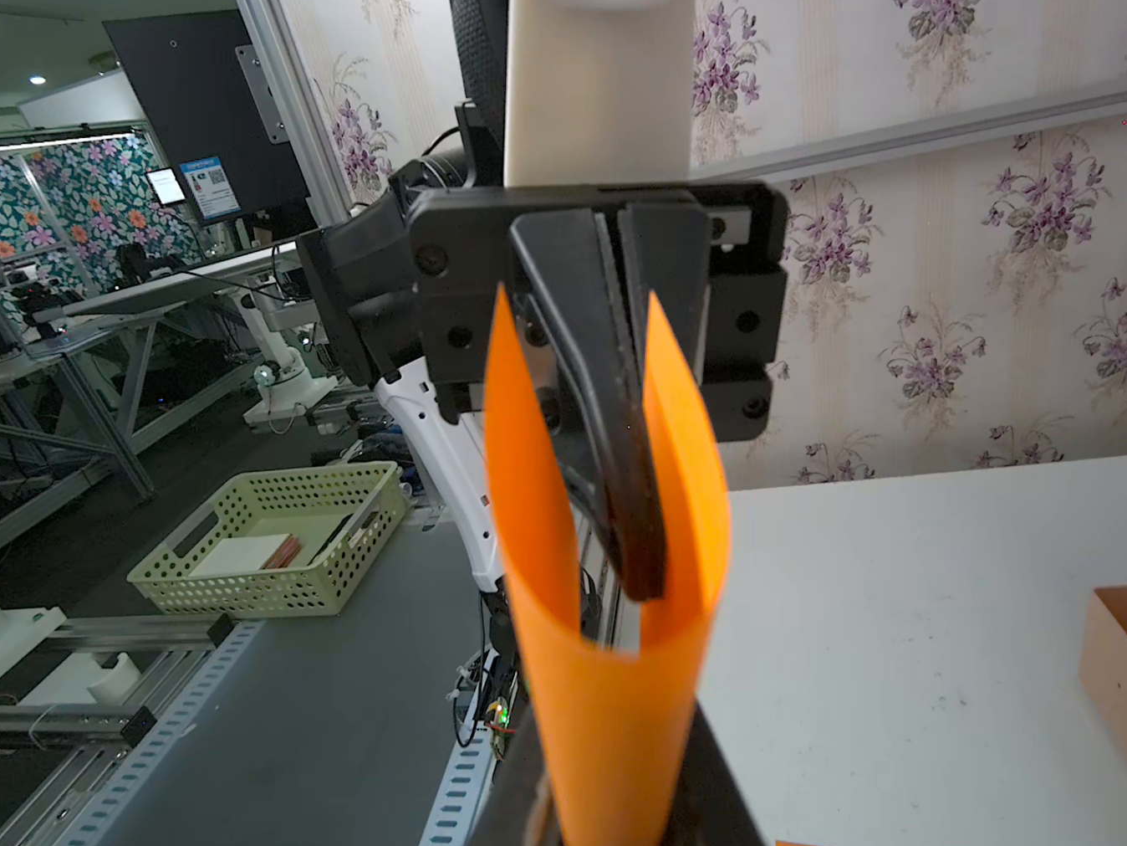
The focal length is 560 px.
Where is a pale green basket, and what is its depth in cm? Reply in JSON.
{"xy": [308, 502], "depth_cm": 89.1}
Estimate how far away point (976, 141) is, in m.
0.592
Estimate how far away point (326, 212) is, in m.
0.715
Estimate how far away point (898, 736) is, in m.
0.458
